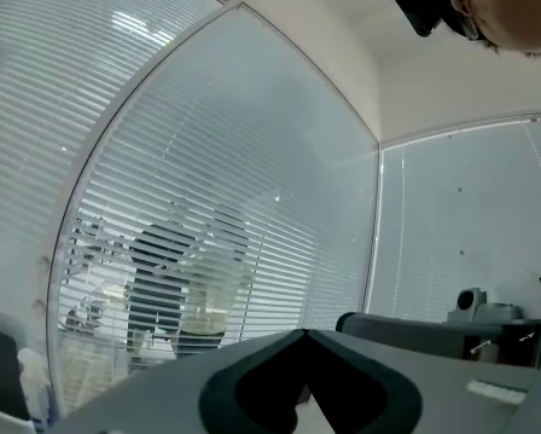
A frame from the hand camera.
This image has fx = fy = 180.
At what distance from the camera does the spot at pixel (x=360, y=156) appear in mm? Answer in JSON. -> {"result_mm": 955}
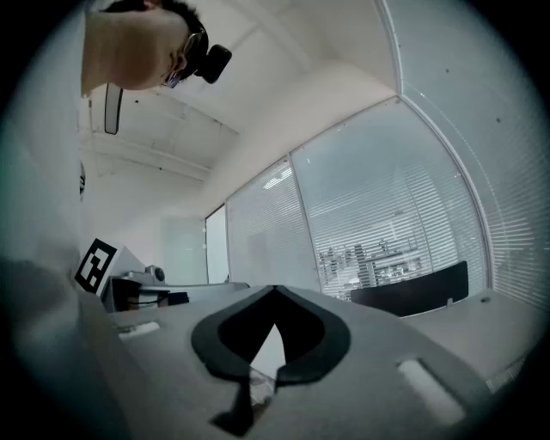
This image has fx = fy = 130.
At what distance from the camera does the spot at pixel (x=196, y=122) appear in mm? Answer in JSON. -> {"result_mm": 1653}
